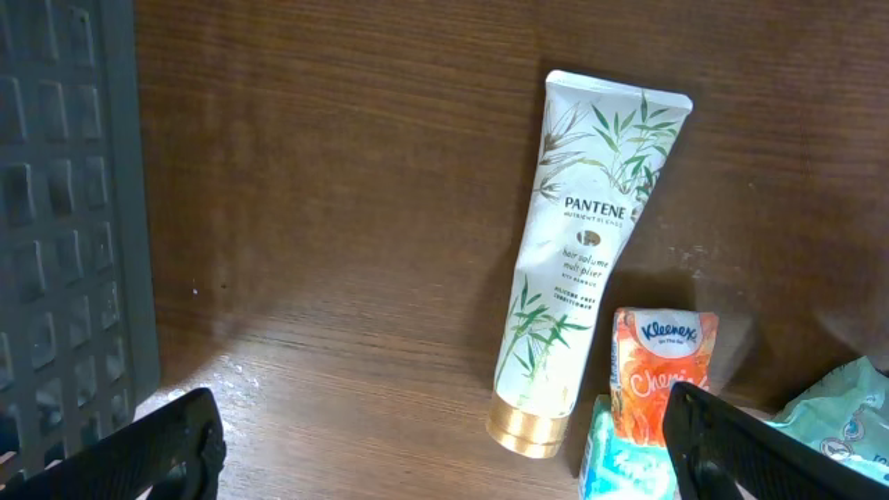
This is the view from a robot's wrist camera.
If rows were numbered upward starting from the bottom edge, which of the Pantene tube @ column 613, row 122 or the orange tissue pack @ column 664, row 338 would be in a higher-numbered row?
the Pantene tube
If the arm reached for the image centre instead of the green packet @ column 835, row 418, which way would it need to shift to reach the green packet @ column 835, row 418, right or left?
right
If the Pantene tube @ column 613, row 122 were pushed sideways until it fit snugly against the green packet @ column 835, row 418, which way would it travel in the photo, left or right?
right
